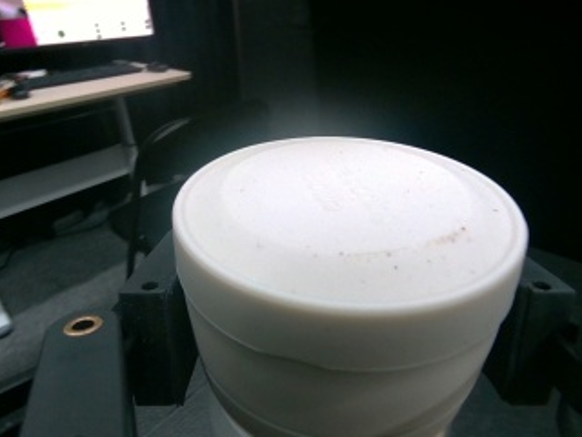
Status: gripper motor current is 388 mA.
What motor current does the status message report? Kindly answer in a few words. 388 mA
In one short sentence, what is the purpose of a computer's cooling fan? A cooling fan moves air to carry heat away from the computer's components.
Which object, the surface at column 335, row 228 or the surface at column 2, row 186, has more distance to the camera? the surface at column 2, row 186
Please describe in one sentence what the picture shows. A white, round container lies upside down or closed between the dark jaws of a gripper, with a desk and a lit screen in the dim background.
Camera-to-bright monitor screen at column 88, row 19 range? 60.5 inches
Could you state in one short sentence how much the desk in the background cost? The price of the desk cannot be determined from the photograph.
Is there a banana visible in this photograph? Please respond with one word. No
